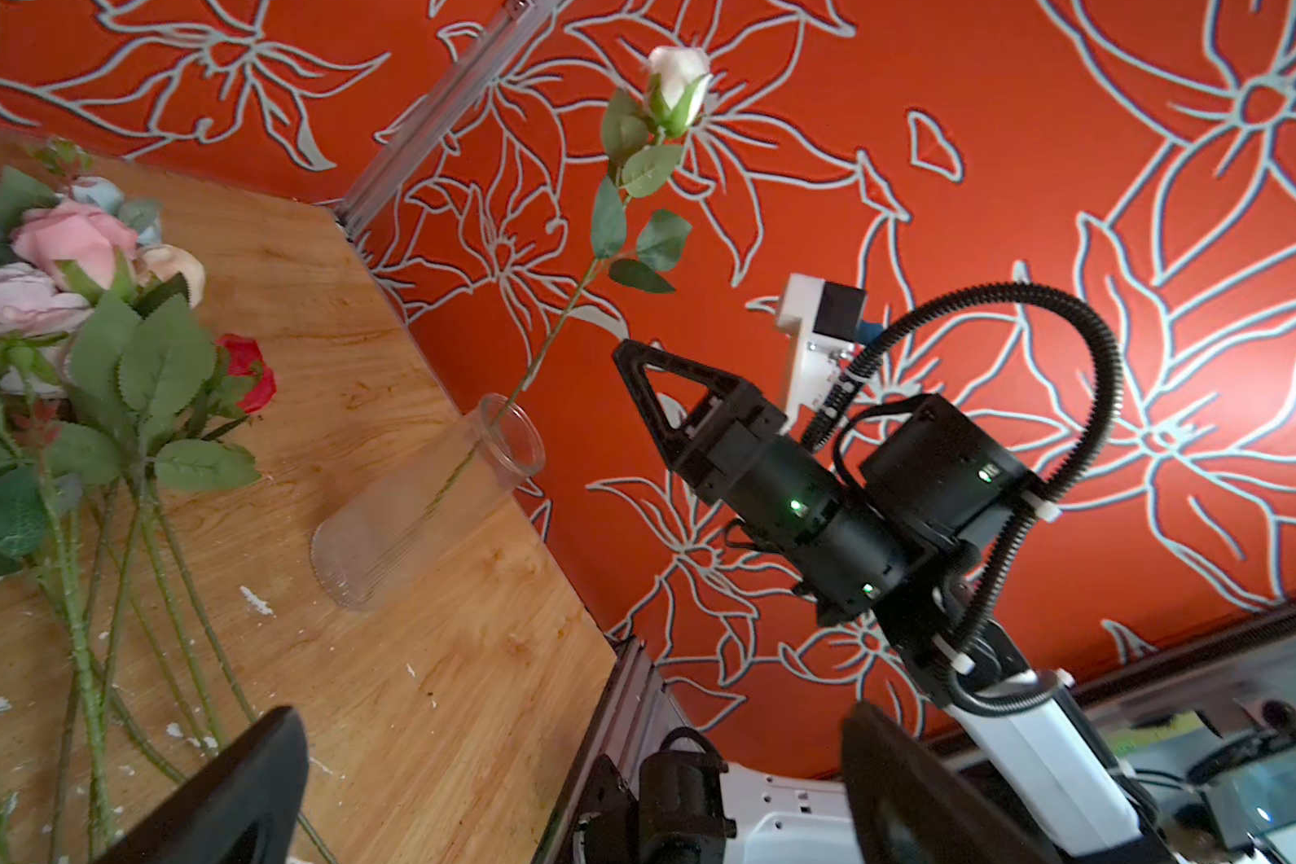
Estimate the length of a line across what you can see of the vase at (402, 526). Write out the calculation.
Physical size ≈ 21.1 cm
Opposite edges: (325, 589), (530, 423)
Size in pixels = sqrt((530 - 325)^2 + (589 - 423)^2) = 264 px
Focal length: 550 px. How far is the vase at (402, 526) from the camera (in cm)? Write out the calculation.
Depth = focal length * physical size / size in pixels = 550 * 21.1 / 264 = 44.0 cm
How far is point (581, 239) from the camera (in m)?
0.743
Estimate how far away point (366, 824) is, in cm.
37.7
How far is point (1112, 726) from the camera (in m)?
0.602
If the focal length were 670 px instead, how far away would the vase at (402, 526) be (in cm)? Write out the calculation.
Depth = focal length * physical size / size in pixels = 670 * 21.1 / 264 = 53.5 cm
